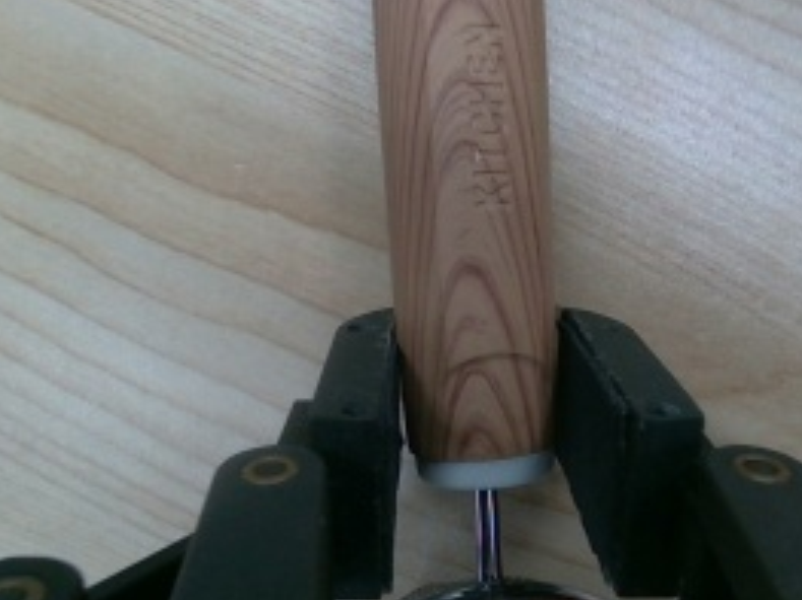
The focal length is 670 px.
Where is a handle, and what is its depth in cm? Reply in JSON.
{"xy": [458, 25], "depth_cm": 7.6}
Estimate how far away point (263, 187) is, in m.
0.111
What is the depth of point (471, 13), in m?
0.076
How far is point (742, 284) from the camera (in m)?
0.106
